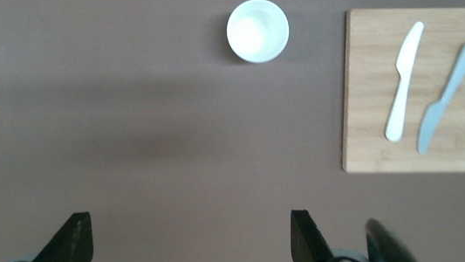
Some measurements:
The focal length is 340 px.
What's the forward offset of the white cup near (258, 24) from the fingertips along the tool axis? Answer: 0.322 m.
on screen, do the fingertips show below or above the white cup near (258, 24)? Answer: In the image, the fingertips are below the white cup near (258, 24).
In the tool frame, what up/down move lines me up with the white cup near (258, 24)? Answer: It's 0.119 m up in the gripper's frame.
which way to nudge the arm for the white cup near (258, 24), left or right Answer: Pretty sure it's right.
